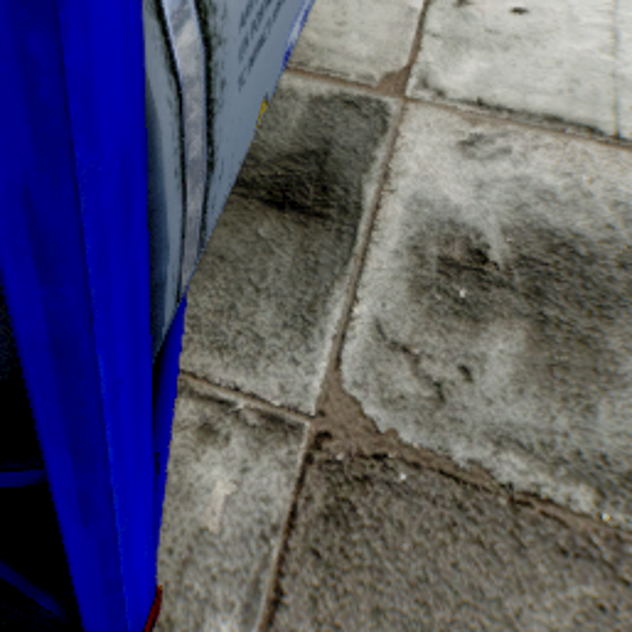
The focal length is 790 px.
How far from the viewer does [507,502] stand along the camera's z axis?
9.76 feet

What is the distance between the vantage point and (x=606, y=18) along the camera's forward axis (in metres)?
4.76

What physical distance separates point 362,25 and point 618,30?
1.46 meters

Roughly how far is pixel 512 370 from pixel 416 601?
3.11ft

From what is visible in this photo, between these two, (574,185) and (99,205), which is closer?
(99,205)

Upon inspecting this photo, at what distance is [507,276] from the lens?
3531 mm

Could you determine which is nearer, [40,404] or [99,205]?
[99,205]

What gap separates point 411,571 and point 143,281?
6.02 ft

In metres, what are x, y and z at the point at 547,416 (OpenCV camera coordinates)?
(0.79, 0.31, 3.19)

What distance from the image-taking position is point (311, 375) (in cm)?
312

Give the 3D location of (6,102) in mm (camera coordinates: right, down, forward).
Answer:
(-316, -215, 742)

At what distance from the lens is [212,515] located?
109 inches

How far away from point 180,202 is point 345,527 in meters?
1.66

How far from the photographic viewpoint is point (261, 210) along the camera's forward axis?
3546 millimetres

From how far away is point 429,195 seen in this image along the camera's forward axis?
3739 millimetres

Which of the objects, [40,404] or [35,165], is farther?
[40,404]

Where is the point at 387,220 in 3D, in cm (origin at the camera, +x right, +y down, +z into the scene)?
(30, -45, 362)

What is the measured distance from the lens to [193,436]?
2903 mm

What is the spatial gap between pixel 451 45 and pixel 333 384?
2313 mm

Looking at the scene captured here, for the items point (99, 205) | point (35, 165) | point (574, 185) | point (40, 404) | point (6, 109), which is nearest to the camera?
point (6, 109)

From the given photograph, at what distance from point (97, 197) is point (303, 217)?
2.69m

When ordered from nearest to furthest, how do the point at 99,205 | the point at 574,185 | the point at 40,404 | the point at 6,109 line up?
the point at 6,109 < the point at 99,205 < the point at 40,404 < the point at 574,185

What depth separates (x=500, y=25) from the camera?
15.1ft
